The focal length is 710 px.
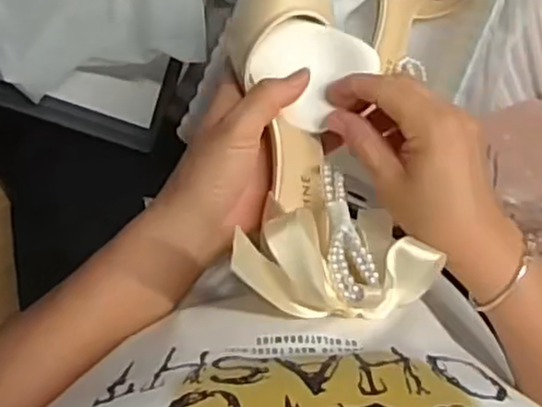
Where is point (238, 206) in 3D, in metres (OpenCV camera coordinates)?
(-0.019, 0.001, 0.430)

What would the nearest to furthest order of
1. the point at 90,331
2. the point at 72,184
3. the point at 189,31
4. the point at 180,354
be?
the point at 180,354 → the point at 90,331 → the point at 189,31 → the point at 72,184

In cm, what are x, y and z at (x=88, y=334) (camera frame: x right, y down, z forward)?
(-9.9, 7.0, 40.4)

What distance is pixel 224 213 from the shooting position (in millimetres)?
423

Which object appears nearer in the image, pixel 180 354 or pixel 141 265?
pixel 180 354

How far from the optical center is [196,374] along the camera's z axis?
327 mm

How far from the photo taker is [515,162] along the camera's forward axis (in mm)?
652

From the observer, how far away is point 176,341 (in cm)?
37.7

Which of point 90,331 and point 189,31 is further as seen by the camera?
point 189,31

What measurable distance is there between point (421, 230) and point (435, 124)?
6.4cm

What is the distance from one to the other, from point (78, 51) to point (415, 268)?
1.175 feet

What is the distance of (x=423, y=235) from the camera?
417 mm

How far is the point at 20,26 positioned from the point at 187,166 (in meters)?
0.26

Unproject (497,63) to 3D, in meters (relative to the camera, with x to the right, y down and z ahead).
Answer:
(0.200, -0.124, 0.613)

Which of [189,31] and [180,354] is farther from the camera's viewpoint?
[189,31]

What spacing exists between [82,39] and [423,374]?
0.42 metres

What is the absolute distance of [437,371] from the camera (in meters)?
0.33

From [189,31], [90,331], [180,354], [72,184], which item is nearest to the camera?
[180,354]

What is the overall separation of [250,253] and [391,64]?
0.27 m

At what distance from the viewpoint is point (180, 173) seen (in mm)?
427

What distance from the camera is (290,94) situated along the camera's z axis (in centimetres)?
41.9

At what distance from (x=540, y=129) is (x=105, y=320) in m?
0.43

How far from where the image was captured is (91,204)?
0.64 metres
